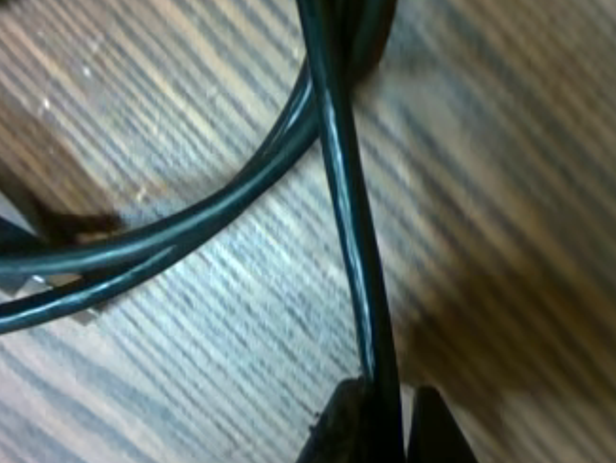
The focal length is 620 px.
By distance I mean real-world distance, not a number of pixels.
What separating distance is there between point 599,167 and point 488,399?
0.044 meters

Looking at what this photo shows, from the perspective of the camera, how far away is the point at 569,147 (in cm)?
8.6

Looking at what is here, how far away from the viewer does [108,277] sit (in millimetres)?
117

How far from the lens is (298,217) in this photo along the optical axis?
0.341 feet

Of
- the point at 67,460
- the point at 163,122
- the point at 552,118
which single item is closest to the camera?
the point at 552,118

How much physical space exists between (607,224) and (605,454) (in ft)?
0.135

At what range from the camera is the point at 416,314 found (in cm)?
10.3

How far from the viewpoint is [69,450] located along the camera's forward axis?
0.455 ft

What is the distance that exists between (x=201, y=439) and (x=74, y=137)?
0.061 meters

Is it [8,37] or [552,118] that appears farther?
[8,37]

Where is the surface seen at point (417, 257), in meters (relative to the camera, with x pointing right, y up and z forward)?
(0.018, -0.004, 0.099)

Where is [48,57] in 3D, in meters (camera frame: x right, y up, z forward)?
(-0.043, 0.029, 0.109)

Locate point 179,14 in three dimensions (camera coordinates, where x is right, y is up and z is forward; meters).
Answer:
(-0.020, 0.034, 0.099)

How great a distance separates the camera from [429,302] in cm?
10.1

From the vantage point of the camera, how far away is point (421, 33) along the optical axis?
87 millimetres

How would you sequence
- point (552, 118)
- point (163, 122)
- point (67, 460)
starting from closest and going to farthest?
point (552, 118), point (163, 122), point (67, 460)

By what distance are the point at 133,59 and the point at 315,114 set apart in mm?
33

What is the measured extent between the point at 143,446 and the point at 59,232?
46 mm

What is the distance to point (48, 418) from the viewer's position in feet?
0.451

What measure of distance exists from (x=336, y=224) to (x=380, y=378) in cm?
2.3

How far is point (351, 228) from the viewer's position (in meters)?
0.090

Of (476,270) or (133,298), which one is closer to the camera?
(476,270)
